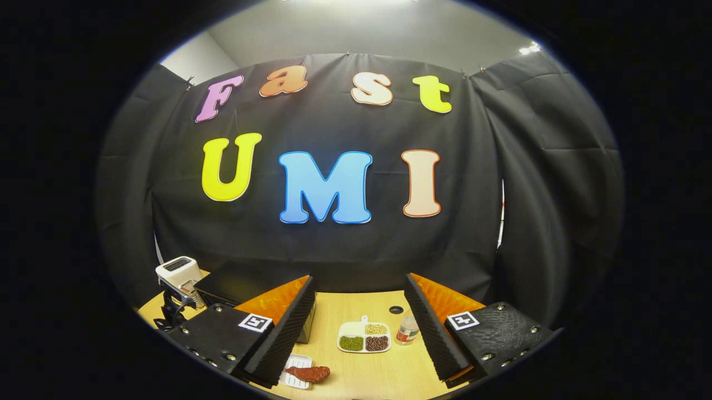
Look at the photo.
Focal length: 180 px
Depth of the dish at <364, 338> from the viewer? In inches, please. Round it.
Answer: 15 in.
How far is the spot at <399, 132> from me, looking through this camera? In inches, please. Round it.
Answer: 25 in.
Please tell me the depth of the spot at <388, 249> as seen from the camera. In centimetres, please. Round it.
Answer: 67 cm.
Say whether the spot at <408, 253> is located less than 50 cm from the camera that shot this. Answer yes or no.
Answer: No.
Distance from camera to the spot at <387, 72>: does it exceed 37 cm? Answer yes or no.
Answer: Yes.
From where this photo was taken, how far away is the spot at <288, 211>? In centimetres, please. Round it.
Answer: 63 cm.
